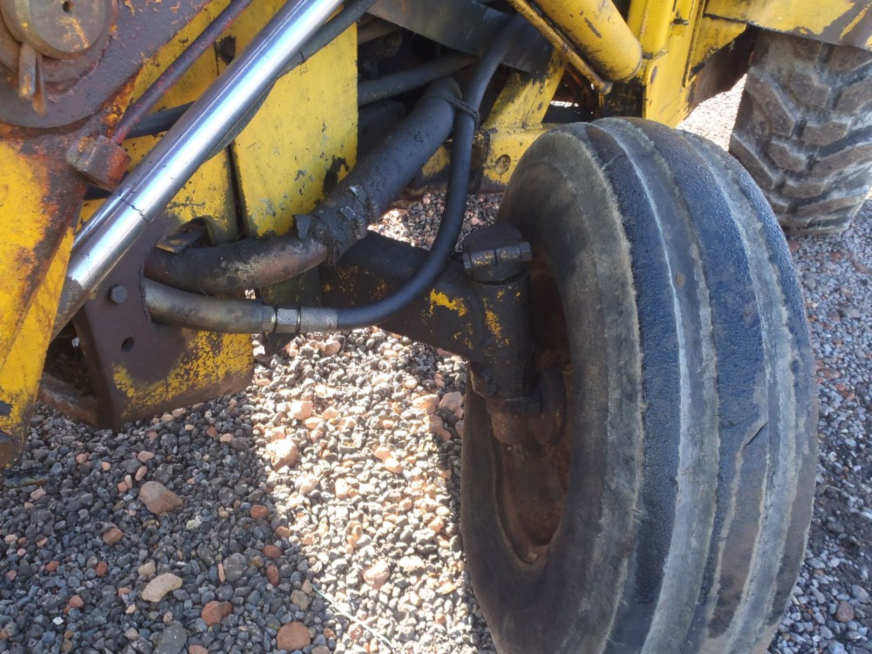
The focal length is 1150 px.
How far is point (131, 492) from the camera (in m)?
1.863
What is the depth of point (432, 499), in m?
1.881
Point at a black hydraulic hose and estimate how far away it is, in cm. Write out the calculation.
Position in the image: (368, 313)
Endpoints: (166, 324), (525, 22)
Apparent span = sqrt((525 - 166)**2 + (324 - 22)**2) = 469 px
True span ~ 60.0 cm
Distance from the camera = focal length * true span / apparent span = 1150 * 60.0 / 469 = 147.1 cm
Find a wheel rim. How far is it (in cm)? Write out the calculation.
Position in the image: (538, 433)
Endpoints: (525, 562), (543, 263)
Apparent span = sqrt((543 - 525)**2 + (562 - 263)**2) = 300 px
True span ~ 41.7 cm
Distance from the camera = focal length * true span / apparent span = 1150 * 41.7 / 300 = 159.8 cm
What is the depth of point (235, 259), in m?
1.387
